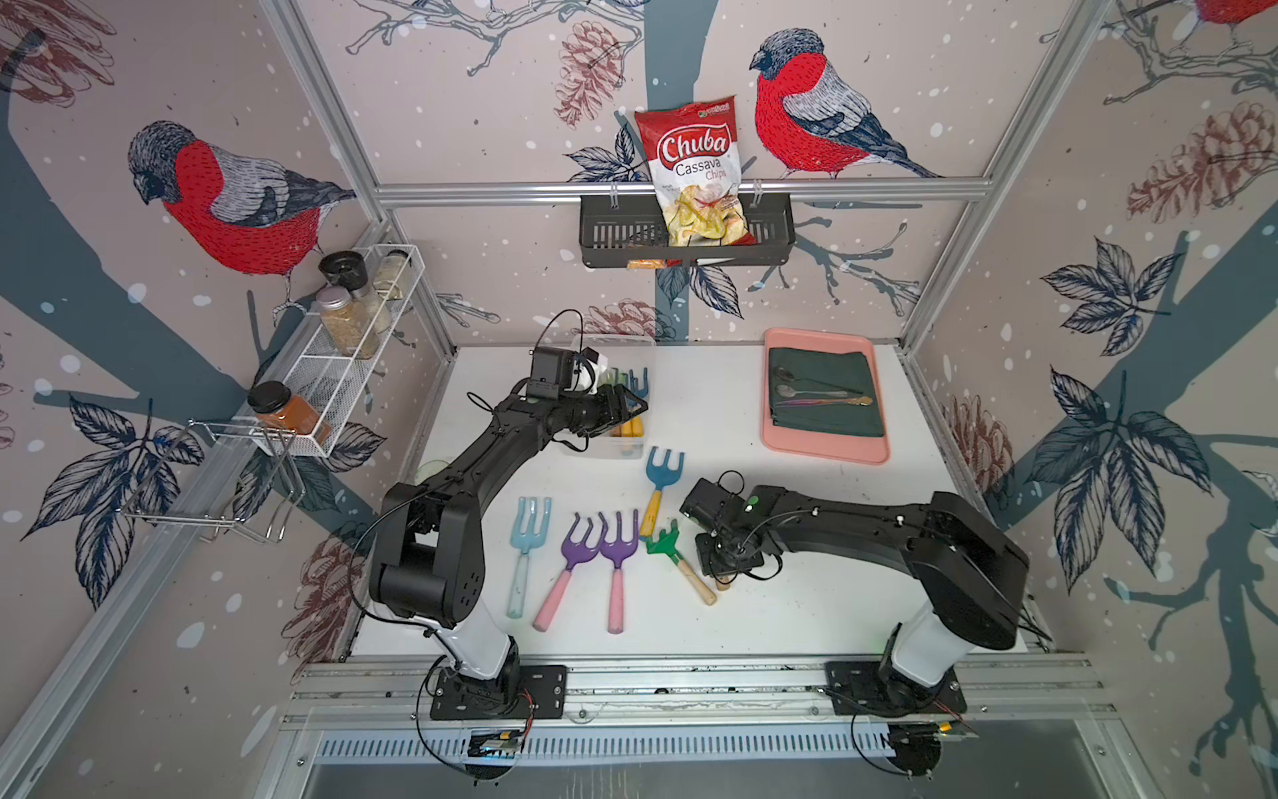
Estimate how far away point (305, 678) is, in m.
0.78
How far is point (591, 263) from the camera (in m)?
0.93
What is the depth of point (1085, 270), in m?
0.76
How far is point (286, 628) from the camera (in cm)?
74.2
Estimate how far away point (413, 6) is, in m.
0.75
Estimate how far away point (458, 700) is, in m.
0.74
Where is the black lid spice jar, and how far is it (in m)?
(347, 269), 0.740 m
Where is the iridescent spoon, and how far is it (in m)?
(866, 399), 1.108 m
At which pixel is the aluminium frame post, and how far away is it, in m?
(335, 88), 0.815 m
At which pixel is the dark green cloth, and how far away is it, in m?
(812, 391), 1.136 m
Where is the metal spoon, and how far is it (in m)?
(784, 389), 1.110 m
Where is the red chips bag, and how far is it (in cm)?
(693, 150), 83.0 cm
